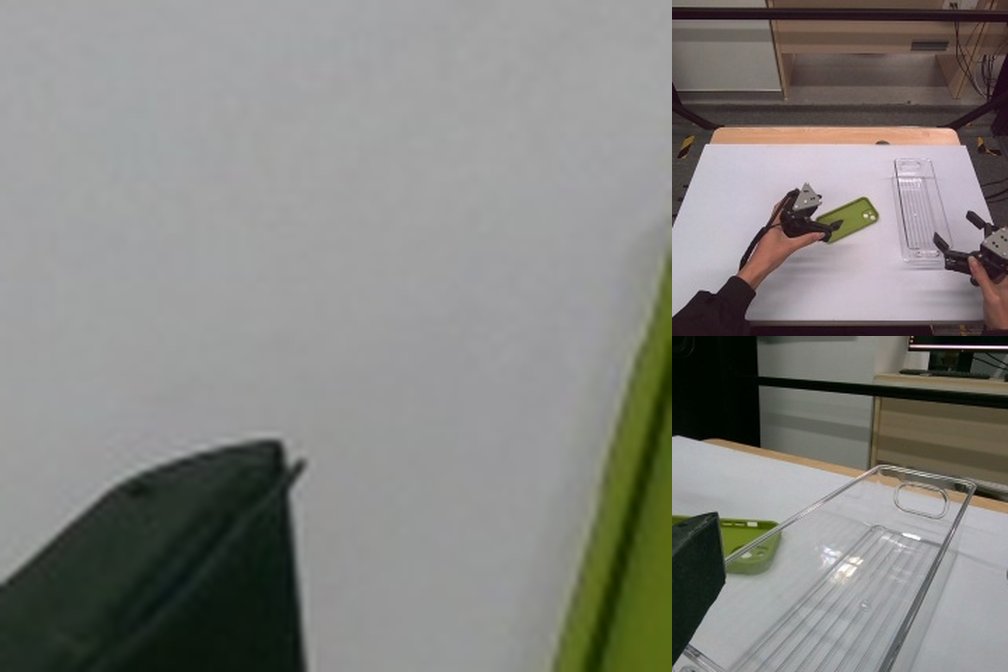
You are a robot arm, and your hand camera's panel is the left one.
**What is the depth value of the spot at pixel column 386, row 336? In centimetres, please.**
22.5 centimetres

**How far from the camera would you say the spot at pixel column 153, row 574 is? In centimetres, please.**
8.6 centimetres

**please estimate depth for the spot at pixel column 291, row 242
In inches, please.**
9.7 inches

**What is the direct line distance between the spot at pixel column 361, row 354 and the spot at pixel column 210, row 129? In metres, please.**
0.070 metres

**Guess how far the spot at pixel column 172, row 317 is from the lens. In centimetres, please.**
23.9 centimetres

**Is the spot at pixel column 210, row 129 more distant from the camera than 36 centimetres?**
no

